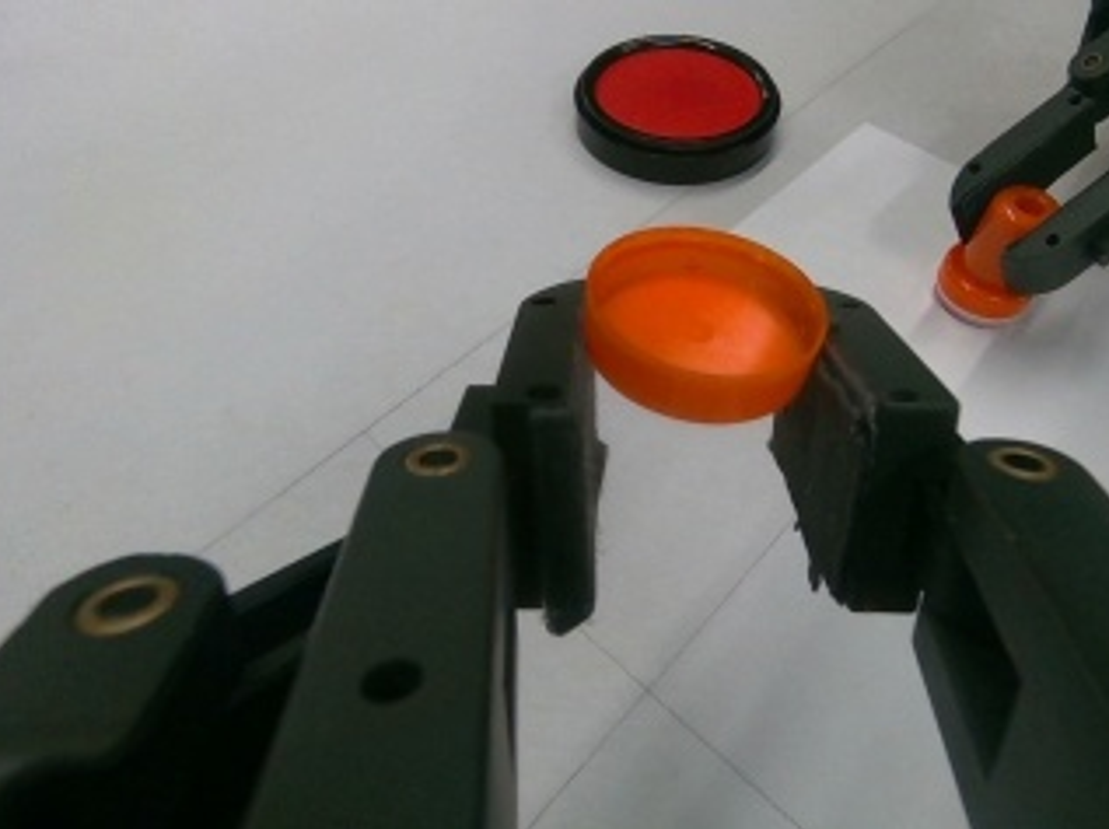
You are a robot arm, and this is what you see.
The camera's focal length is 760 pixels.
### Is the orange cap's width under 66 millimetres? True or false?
true

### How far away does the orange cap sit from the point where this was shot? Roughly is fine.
100 millimetres

